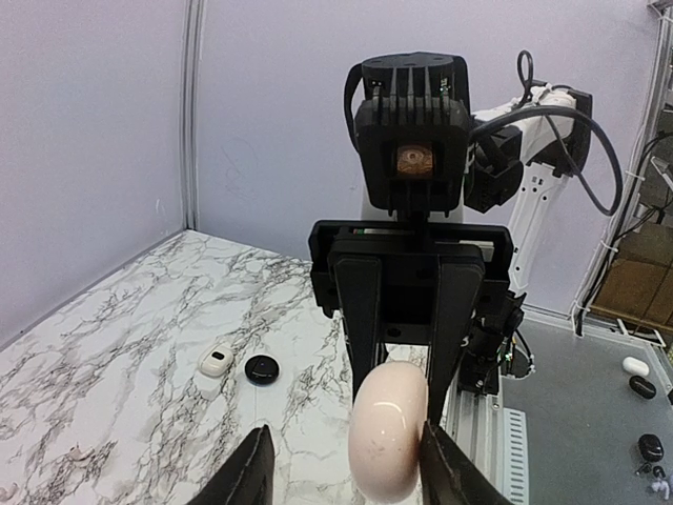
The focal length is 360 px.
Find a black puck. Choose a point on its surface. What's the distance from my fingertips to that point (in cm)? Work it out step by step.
Where the fingertips would meet: at (346, 444), depth ≈ 9.3 cm
Black puck: at (261, 368), depth ≈ 48.4 cm
Ahead = object depth - fingertip depth = 48.4 - 9.3 = 39.1 cm
Right of the fingertips ≈ -11.8 cm
Down from the fingertips ≈ 10.3 cm
Straight-line distance = sqrt(ahead^2 + right^2 + down^2) = sqrt(39.1^2 + (-11.8)^2 + 10.3^2) = 42.1 cm
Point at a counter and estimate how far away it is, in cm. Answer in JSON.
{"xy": [126, 347], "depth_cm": 49.0}
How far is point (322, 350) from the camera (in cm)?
55.7
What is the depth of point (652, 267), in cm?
193.7
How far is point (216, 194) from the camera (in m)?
0.890
